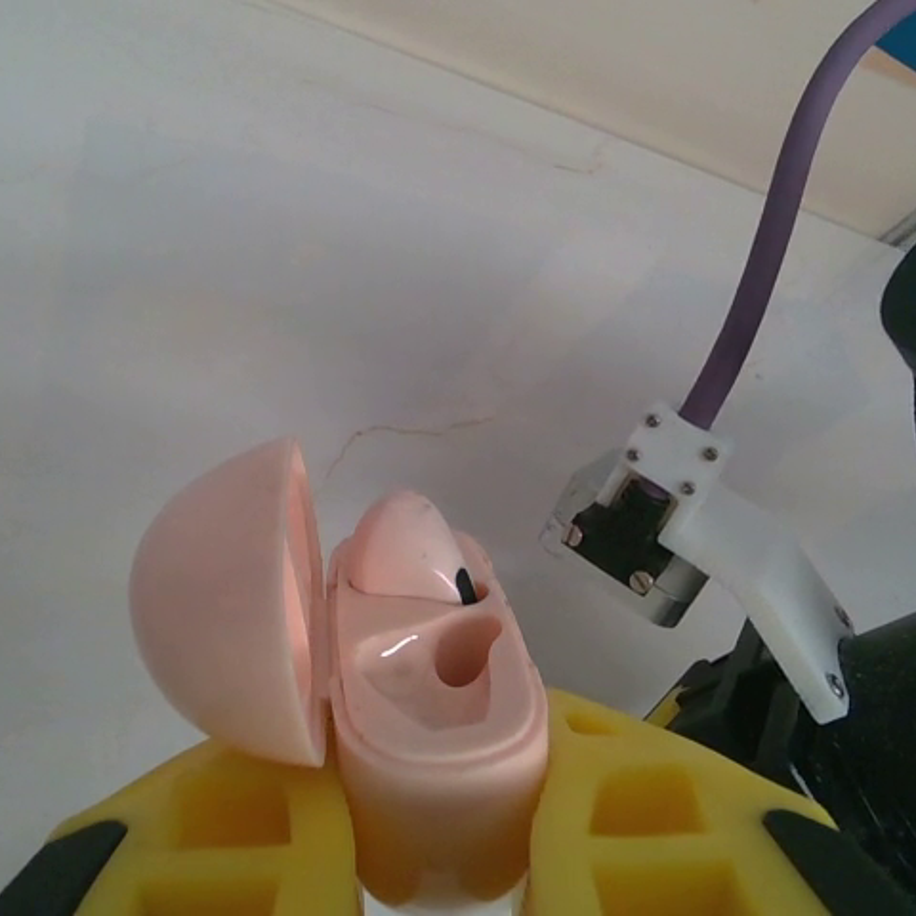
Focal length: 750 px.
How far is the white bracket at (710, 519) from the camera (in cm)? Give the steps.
Real size ≈ 6.8 cm
Endpoints: (630, 438), (836, 647)
Size in pixels = sqrt((836 - 630)^2 + (647 - 438)^2) = 293 px
Distance = focal length * real size / size in pixels = 750 * 6.8 / 293 = 17.4 cm
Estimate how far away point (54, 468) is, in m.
0.217
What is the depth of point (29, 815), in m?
0.171
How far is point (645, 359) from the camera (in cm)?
41.2
